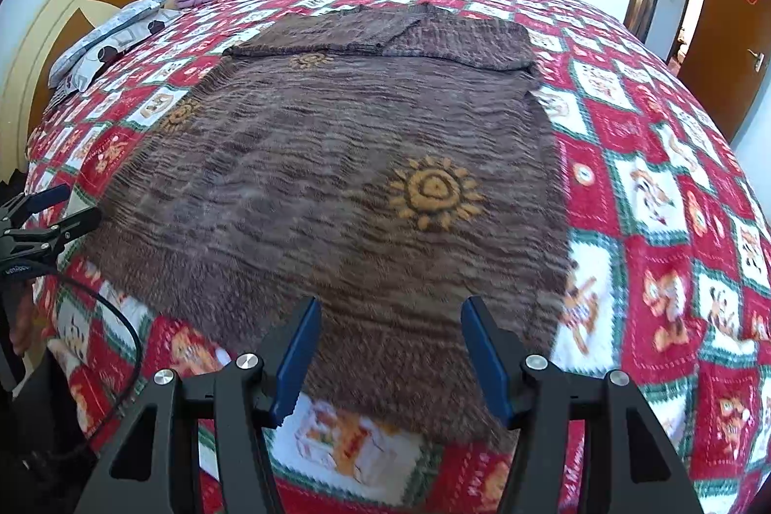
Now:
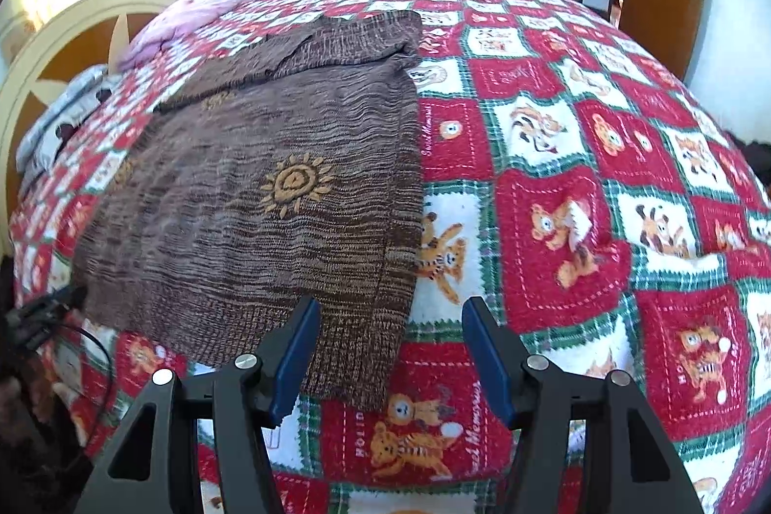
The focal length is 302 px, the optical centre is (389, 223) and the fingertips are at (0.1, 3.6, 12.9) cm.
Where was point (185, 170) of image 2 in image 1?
[276, 133]
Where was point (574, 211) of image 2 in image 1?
[677, 285]
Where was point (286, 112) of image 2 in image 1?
[410, 100]
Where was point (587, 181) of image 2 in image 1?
[688, 260]
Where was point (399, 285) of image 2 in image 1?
[548, 331]
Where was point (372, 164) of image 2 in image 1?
[523, 194]
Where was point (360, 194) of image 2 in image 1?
[512, 225]
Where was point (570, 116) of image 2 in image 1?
[676, 190]
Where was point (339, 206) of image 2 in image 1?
[489, 233]
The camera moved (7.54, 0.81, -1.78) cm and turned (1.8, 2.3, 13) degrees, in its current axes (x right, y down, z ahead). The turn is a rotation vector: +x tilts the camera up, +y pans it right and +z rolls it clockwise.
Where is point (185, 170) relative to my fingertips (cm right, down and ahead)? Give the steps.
Match in image 1: (276, 133)
Lens distortion: too large to triangulate
Estimated depth ~ 21.4 cm
Right of the camera ~ -17.6 cm
Down from the camera ~ -4.6 cm
From the fingertips = (right, down, depth) - fingertips = (-17.6, -4.6, 21.4) - (0.1, 3.6, 12.9) = (-17.7, -8.2, 8.5) cm
Is that point where the fingertips would close? no
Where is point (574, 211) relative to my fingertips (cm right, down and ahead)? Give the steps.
Match in image 1: (677, 285)
Lens distortion: too large to triangulate
Estimated depth ~ 14.0 cm
Right of the camera ~ 10.0 cm
Down from the camera ~ -0.7 cm
From the fingertips = (right, down, depth) - fingertips = (10.0, -0.7, 14.0) - (0.1, 3.6, 12.9) = (9.9, -4.3, 1.1) cm
Is that point where the fingertips would close? no
